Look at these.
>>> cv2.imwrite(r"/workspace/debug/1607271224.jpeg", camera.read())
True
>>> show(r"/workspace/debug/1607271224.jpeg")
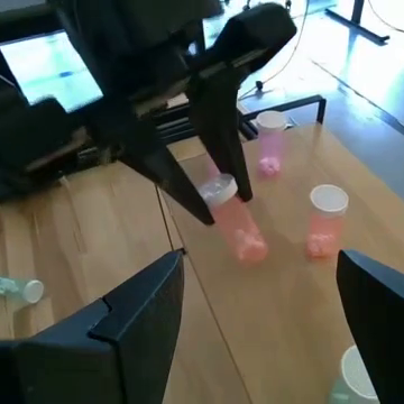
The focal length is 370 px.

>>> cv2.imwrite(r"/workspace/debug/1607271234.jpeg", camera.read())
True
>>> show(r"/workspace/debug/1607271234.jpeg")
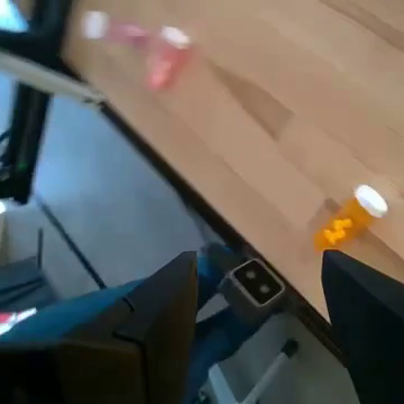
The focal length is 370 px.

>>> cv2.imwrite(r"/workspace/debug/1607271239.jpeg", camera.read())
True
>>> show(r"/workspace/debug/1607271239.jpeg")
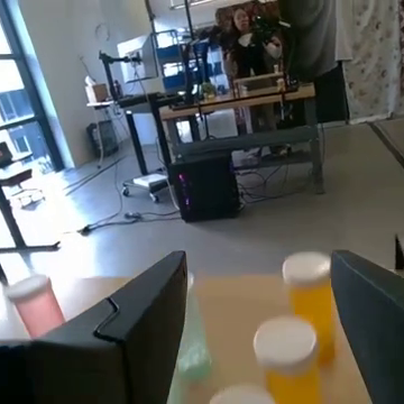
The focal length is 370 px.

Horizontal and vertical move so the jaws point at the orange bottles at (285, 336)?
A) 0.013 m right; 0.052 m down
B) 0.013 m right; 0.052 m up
A) 0.013 m right; 0.052 m down

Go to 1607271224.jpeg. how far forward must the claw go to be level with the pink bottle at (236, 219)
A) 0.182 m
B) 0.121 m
B) 0.121 m

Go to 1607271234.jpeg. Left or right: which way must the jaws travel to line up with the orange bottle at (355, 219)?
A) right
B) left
A) right

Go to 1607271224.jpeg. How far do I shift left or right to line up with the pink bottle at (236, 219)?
0.007 m left.

